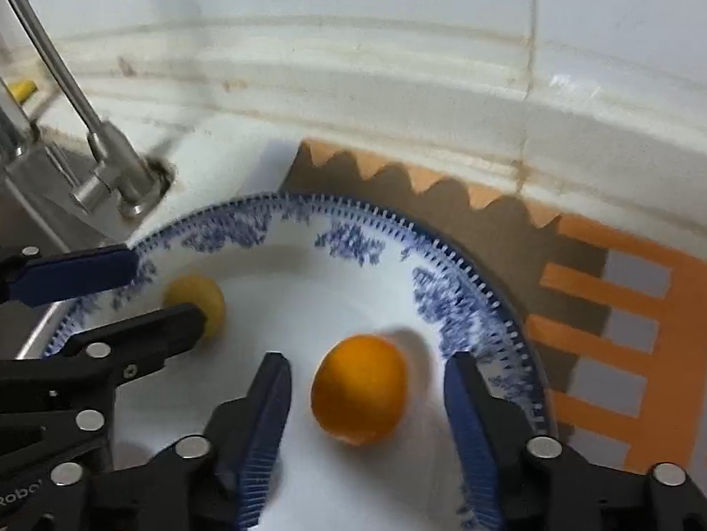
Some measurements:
The small orange @ <358, 396> is roughly 2.8 centimeters across.
Measured point to point, the small yellow fruit @ <200, 290> and the small orange @ <358, 396> are 7.9 centimeters apart.
Checking the small orange @ <358, 396> against the small yellow fruit @ <200, 290>, the one with less depth is the small orange.
